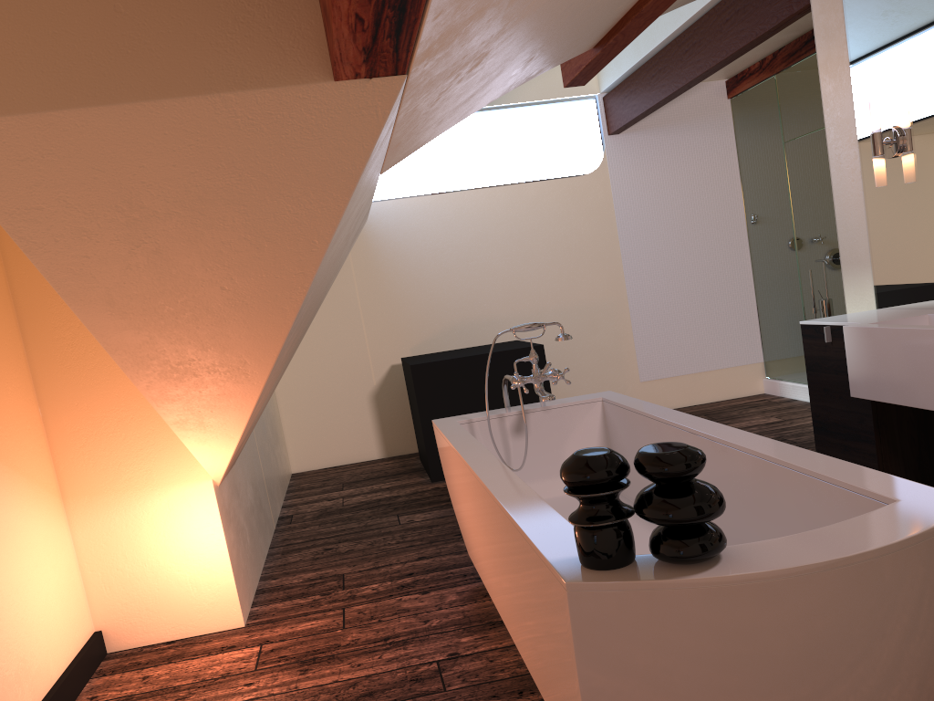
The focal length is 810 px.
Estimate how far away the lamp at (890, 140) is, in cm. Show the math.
Opposite edges: (870, 102), (877, 186)
True size ≈ 33.0 cm
Apparent size = √((877 - 870)² + (186 - 102)²) = 84 px
Depth = focal length × true size / apparent size = 810 × 33.0 / 84 = 318.2 cm
